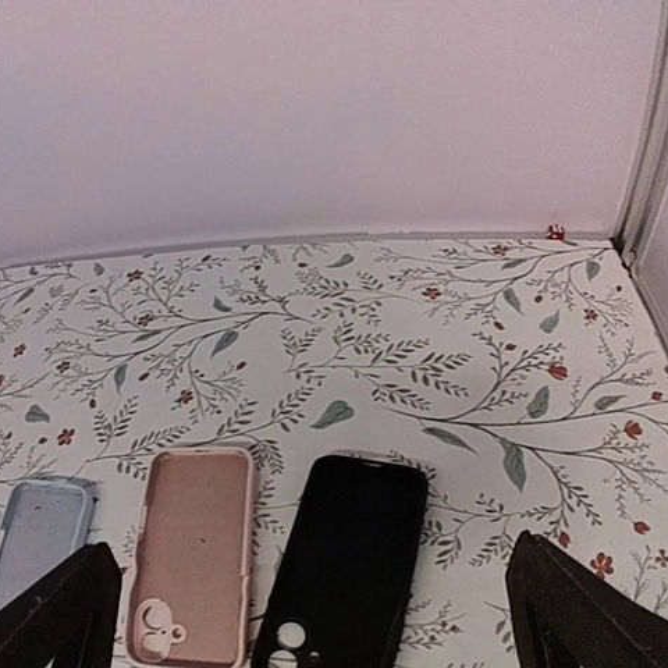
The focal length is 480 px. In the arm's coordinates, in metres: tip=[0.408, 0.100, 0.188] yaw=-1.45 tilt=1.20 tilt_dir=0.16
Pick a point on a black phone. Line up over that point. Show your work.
Black phone: pixel (338, 599)
Going straight down, the gripper lands at: (354, 647)
Error right in the image ≈ -0.007 m
Error up in the image ≈ 0.030 m
Image right, in the arm's axes = (cos(yaw), sin(yaw)) = (cos(-1.45), sin(-1.45)) = (0.121, -0.993)
Image up, in the arm's axes = (-sin(yaw), cos(yaw)) = (0.993, 0.121)
Move = error right · image right + error up · image up = -0.007 · (0.121, -0.993) + 0.030 · (0.993, 0.121) = (0.029, 0.011) m
Target = tip + move = (0.408, 0.100) + (0.029, 0.011) = (0.437, 0.111) m
Distance to move = √(0.029² + 0.011²) = 0.031 m
Lined up before moving (within 0.02 m)? 0.031 ≥ 0.02, so no
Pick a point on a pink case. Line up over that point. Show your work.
Pink case: pixel (187, 615)
Going straight down, the gripper lands at: (354, 647)
Error right in the image ≈ -0.097 m
Error up in the image ≈ 0.020 m
Image right, in the arm's axes = (cos(yaw), sin(yaw)) = (cos(-1.45), sin(-1.45)) = (0.121, -0.993)
Image up, in the arm's axes = (-sin(yaw), cos(yaw)) = (0.993, 0.121)
Move = error right · image right + error up · image up = -0.097 · (0.121, -0.993) + 0.020 · (0.993, 0.121) = (0.008, 0.099) m
Target = tip + move = (0.408, 0.100) + (0.008, 0.099) = (0.416, 0.199) m
Distance to move = √(0.008² + 0.099²) = 0.099 m
Lined up before moving (within 0.02 m)? 0.099 ≥ 0.02, so no
